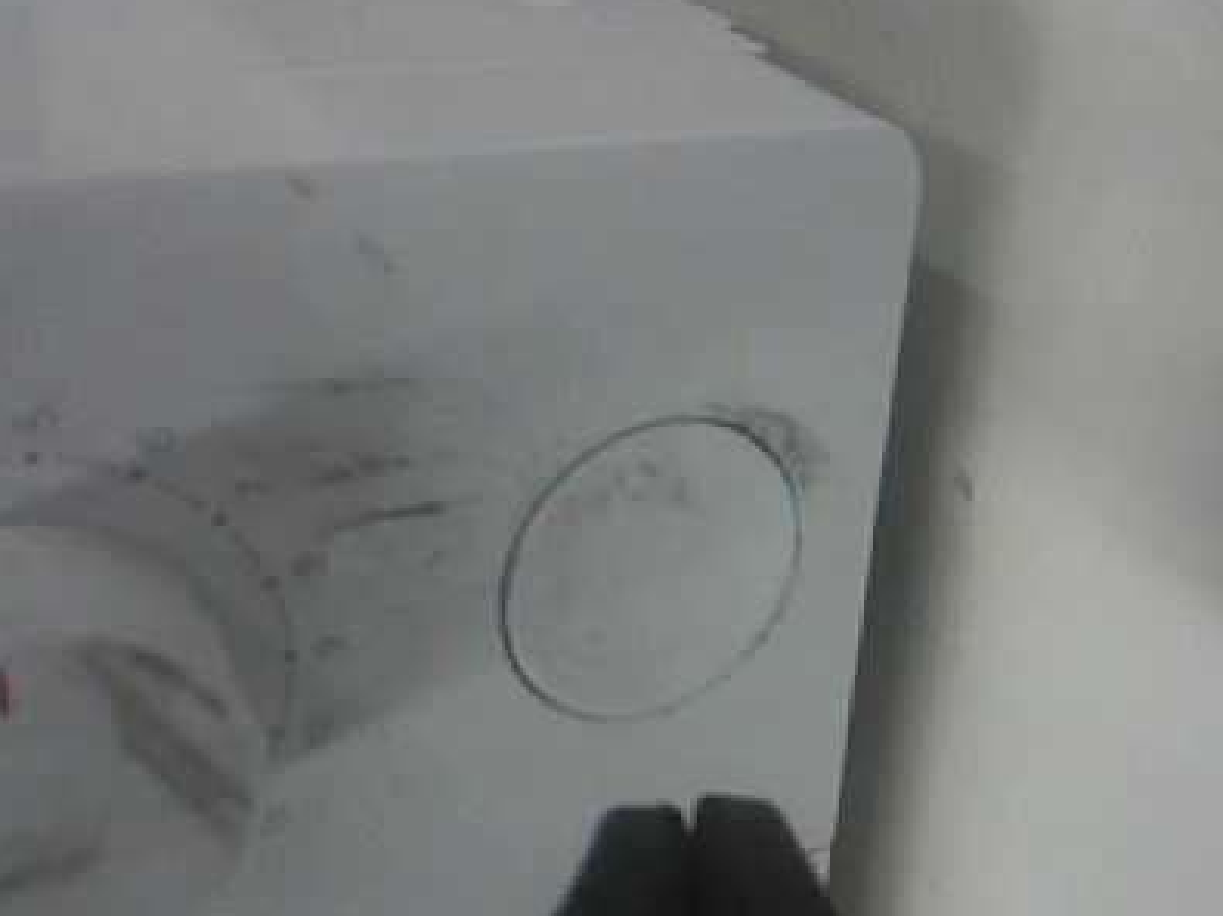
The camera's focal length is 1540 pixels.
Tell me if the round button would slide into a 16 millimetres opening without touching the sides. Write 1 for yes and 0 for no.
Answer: 0
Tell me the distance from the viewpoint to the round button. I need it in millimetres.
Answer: Approx. 163 millimetres
